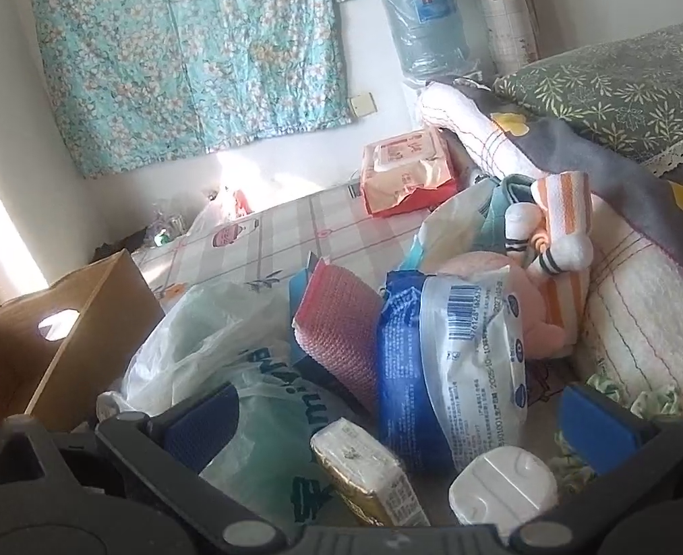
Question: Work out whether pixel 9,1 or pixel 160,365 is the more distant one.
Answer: pixel 9,1

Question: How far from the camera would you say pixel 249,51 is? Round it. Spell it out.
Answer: one hundred eighty-three centimetres

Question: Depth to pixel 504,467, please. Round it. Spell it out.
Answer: twenty-two centimetres

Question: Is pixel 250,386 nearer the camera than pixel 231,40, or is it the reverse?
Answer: pixel 250,386

